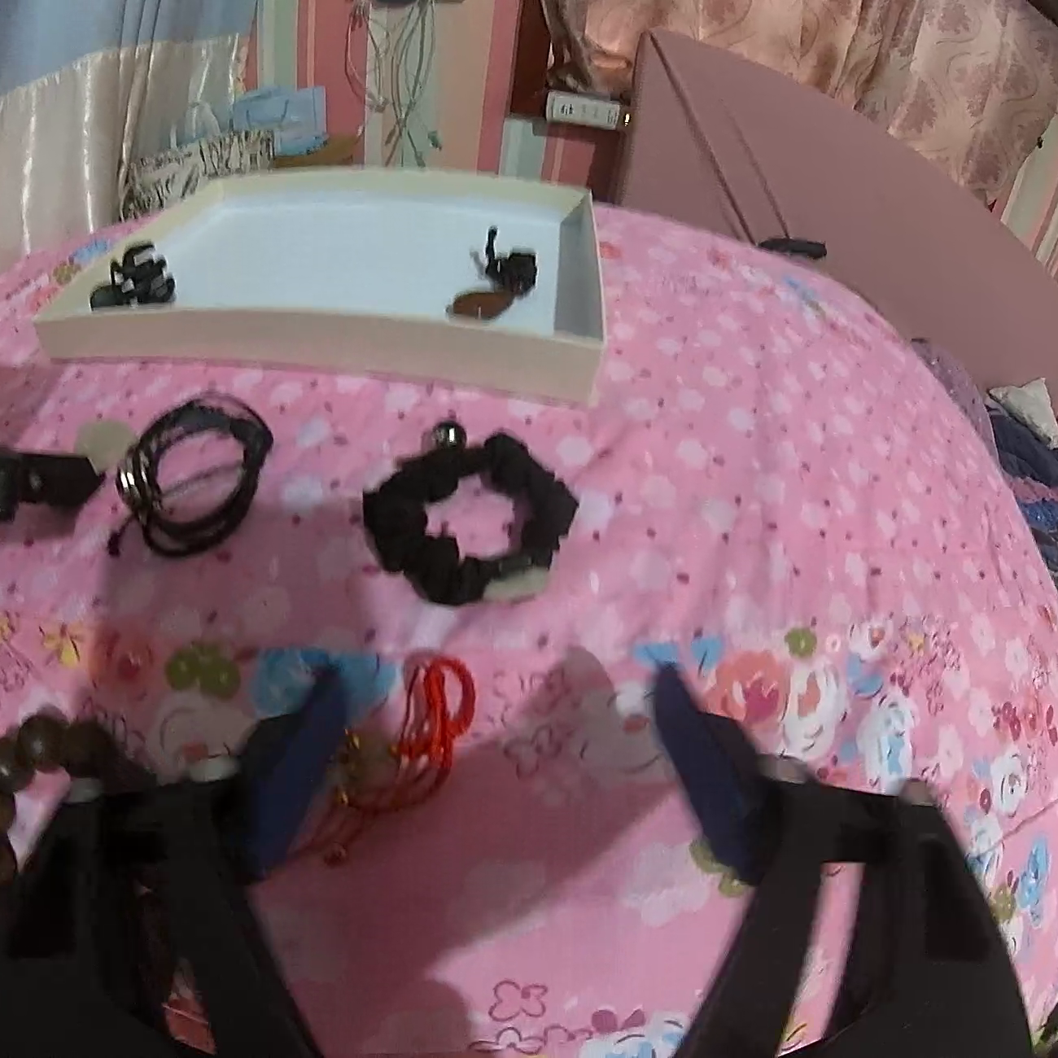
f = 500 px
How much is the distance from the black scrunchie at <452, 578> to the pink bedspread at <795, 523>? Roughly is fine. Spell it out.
six inches
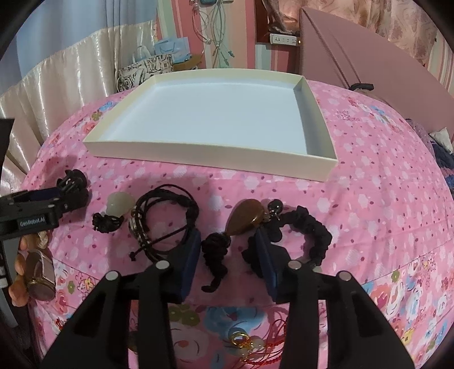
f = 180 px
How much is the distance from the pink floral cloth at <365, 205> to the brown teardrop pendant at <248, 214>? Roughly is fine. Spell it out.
five inches
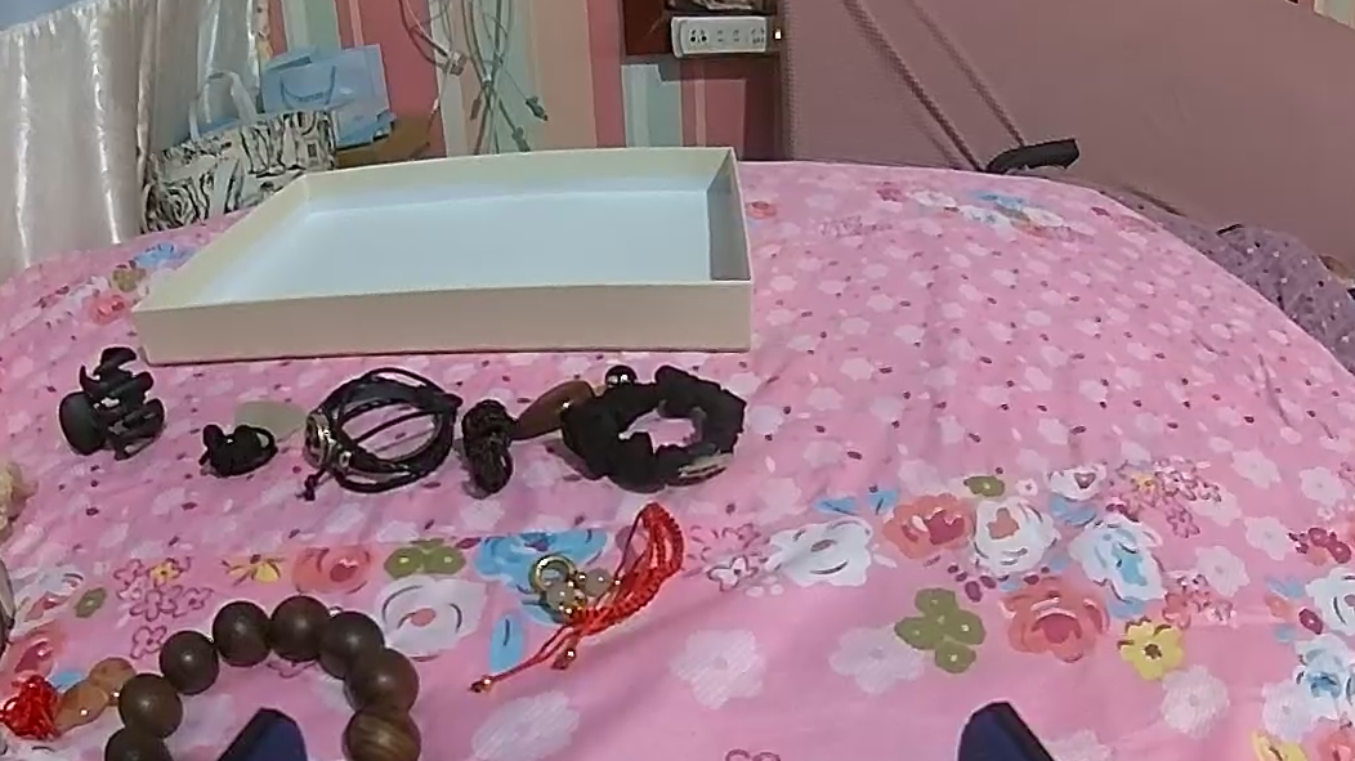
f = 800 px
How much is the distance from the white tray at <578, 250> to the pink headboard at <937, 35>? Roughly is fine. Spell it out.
thirty-four inches
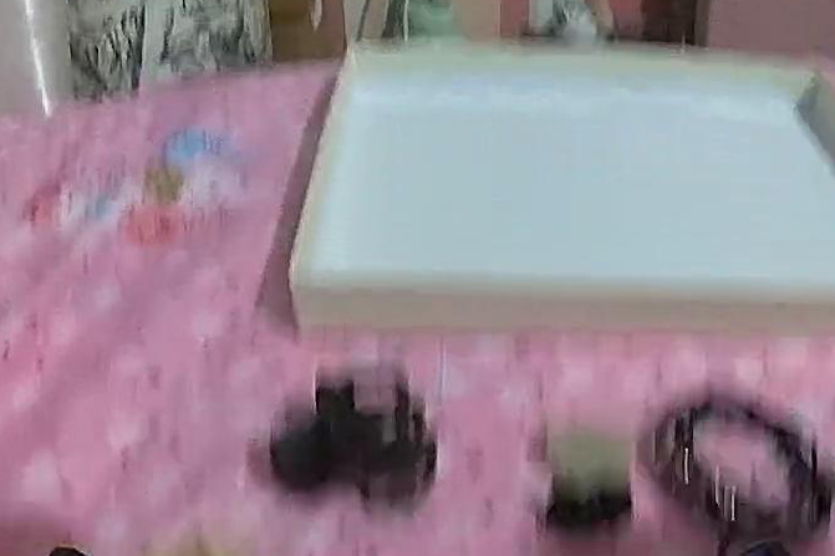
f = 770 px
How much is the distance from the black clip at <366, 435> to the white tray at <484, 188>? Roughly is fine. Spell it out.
eight inches
